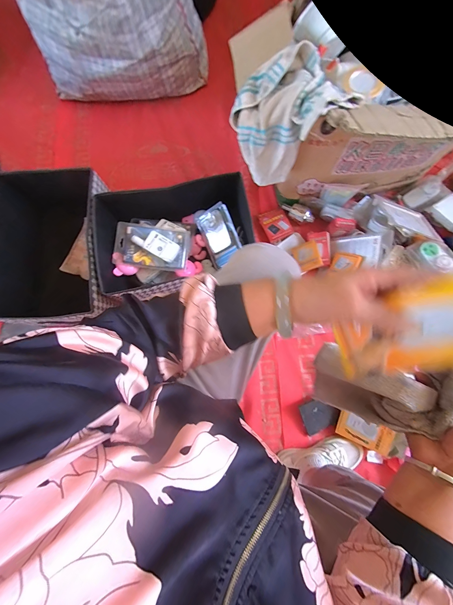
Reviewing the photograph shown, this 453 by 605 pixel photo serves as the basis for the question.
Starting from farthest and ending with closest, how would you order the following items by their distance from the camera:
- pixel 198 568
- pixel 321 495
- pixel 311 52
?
1. pixel 311 52
2. pixel 321 495
3. pixel 198 568

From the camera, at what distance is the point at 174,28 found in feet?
2.464

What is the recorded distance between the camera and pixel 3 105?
967mm

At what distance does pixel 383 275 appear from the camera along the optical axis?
234 millimetres

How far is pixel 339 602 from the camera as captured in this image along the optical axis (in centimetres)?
25.7

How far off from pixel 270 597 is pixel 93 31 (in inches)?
44.62

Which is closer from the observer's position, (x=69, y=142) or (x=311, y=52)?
(x=311, y=52)

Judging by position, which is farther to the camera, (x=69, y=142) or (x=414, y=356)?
(x=69, y=142)

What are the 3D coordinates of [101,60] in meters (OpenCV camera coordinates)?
(-0.370, -0.716, 0.750)

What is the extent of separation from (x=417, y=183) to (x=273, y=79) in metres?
0.638

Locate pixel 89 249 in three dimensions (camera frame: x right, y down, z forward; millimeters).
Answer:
(-359, -140, 664)

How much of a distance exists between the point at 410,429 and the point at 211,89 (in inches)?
47.67

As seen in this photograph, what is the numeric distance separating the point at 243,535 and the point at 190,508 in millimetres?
64

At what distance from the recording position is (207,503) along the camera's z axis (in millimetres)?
193

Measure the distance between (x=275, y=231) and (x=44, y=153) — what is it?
0.906 metres

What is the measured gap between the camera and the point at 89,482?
137 mm

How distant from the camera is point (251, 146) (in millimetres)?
590

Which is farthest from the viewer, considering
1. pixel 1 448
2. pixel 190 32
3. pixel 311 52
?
pixel 190 32

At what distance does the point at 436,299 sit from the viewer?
21.2cm

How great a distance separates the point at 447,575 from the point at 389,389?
17.6 centimetres

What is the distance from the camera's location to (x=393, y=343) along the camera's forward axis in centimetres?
22.9

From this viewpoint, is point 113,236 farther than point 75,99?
No

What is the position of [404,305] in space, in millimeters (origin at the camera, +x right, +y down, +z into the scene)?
(158, 3, 224)
